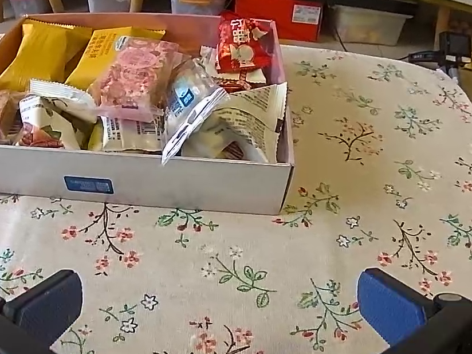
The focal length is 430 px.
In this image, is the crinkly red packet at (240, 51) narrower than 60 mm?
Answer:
yep
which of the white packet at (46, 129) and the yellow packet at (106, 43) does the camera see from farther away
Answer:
the yellow packet
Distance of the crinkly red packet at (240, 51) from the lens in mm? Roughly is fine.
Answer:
roughly 344 mm
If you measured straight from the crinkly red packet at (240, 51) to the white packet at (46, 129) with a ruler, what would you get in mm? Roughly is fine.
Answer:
roughly 171 mm
